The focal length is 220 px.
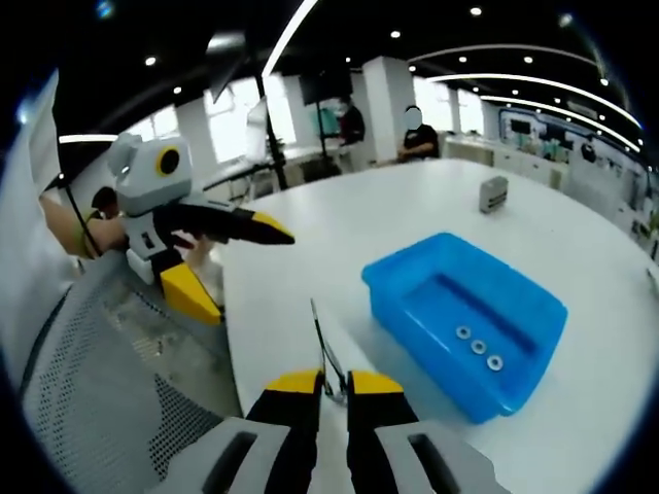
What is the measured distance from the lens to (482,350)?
0.483 ft

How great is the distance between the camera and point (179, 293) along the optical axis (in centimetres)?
10.6

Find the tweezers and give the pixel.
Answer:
(323, 350)

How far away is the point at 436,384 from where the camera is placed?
140mm

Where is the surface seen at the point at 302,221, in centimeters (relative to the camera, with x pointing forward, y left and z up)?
(44.2, 6.2, 8.6)

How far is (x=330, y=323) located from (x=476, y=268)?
0.534ft

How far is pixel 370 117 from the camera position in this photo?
3.754 m

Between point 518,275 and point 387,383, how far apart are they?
0.534 feet

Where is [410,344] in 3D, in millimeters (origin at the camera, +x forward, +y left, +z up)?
(160, -63, -65)

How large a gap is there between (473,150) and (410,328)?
3231mm

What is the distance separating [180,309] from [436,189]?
0.595 metres

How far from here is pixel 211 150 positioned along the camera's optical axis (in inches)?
121.85

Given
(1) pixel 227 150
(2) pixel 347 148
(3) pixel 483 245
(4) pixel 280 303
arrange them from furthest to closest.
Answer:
(1) pixel 227 150 → (2) pixel 347 148 → (3) pixel 483 245 → (4) pixel 280 303

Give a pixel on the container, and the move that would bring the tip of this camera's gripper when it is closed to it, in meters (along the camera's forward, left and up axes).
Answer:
(464, 319), offset (0.056, -0.126, 0.006)

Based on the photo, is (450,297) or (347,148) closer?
(450,297)

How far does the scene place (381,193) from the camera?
1.721 ft

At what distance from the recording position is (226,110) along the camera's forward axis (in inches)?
111.62

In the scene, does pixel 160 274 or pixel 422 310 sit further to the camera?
pixel 422 310

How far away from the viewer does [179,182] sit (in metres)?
0.156

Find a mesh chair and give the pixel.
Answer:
(112,369)
